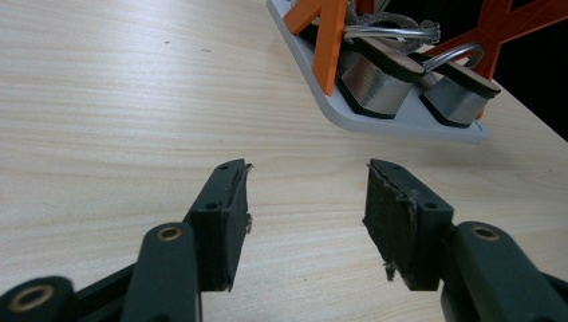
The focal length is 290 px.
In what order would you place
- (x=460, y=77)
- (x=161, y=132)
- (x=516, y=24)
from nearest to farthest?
(x=161, y=132) → (x=460, y=77) → (x=516, y=24)

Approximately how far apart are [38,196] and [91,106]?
6.5 cm

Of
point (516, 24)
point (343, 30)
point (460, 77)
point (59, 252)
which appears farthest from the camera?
point (516, 24)

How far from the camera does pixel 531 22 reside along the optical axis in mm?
318

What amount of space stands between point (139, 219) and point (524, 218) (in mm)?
340

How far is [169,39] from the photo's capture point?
0.250m

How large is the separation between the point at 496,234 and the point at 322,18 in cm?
25.8

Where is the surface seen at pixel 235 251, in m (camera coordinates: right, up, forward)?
(-0.014, -0.025, 0.082)

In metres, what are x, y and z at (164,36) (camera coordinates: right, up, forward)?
(-0.104, 0.108, 0.250)

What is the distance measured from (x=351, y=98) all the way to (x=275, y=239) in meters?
0.162

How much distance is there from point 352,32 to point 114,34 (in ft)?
0.619

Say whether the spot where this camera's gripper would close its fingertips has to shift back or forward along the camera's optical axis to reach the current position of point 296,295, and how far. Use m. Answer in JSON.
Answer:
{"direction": "forward", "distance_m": 0.031}

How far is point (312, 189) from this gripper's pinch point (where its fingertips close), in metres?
0.086

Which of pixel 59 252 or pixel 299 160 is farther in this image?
pixel 299 160

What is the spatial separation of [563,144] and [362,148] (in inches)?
18.21

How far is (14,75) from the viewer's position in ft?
0.548

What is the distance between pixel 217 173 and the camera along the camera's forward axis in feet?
0.302

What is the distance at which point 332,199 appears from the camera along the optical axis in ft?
0.652

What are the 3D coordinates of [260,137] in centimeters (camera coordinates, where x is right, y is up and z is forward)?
(-1.7, 1.7, 21.2)

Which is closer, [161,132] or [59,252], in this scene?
[59,252]

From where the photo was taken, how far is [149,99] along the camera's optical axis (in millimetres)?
195

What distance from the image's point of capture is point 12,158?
0.449ft

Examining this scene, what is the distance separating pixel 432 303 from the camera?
0.569 feet

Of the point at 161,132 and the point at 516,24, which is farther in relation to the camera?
the point at 516,24

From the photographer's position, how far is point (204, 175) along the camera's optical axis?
0.172 meters

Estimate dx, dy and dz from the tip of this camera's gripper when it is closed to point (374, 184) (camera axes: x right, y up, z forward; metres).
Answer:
(0.020, 0.000, -0.019)

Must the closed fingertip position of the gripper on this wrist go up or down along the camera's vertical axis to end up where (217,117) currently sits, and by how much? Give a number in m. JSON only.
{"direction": "up", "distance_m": 0.039}
